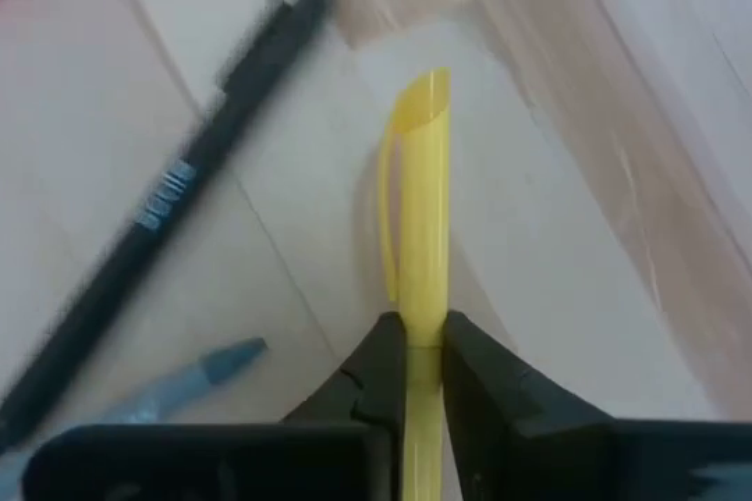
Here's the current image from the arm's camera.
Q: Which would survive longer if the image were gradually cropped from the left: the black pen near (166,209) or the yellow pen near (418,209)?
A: the yellow pen
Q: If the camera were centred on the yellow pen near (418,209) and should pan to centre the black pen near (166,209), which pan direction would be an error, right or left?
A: right
